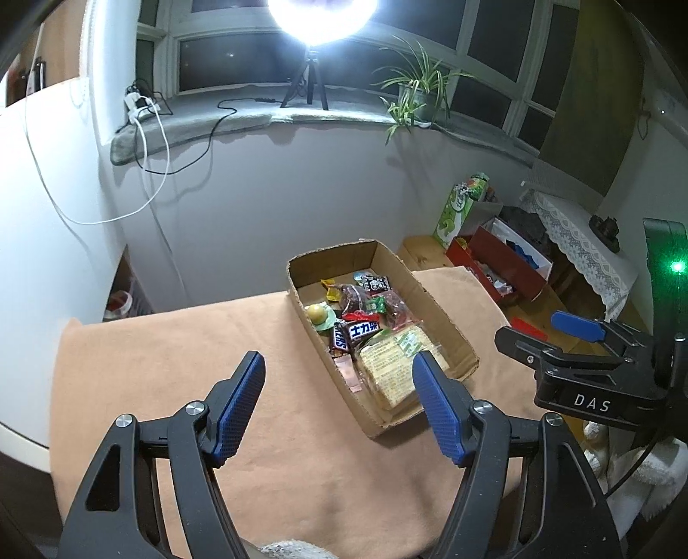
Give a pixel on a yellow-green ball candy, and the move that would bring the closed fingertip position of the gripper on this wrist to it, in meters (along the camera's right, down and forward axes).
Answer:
(317, 312), offset (-0.030, 0.002, 0.224)

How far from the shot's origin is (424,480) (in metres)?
0.24

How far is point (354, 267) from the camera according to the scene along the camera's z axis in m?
0.45

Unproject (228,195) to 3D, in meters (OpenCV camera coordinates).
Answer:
(-0.299, -0.243, 0.642)

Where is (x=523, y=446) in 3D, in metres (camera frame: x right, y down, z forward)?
(0.063, 0.055, 0.061)

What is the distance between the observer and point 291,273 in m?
0.38

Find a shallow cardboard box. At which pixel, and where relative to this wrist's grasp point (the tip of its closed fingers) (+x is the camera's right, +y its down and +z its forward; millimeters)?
[447,320], offset (149, 14, 209)

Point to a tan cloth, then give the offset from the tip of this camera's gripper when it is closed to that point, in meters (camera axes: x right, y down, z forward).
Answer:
[180,369], offset (-0.208, 0.076, 0.161)

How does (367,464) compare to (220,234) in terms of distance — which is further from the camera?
(220,234)

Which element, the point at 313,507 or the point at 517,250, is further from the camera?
the point at 517,250

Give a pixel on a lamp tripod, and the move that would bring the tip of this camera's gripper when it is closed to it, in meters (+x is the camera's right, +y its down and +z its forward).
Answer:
[310, 81], offset (-0.080, -0.599, 0.442)

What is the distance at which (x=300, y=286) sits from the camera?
411 millimetres

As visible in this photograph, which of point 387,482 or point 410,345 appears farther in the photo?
point 410,345

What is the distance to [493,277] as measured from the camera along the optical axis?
0.80m

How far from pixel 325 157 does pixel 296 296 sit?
0.49m

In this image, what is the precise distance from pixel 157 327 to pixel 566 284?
5.722 feet

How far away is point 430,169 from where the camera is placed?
2.567ft

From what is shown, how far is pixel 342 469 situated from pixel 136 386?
0.926 ft

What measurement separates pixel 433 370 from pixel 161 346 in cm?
35.9

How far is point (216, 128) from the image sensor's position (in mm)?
495

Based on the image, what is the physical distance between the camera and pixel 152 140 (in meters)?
0.44
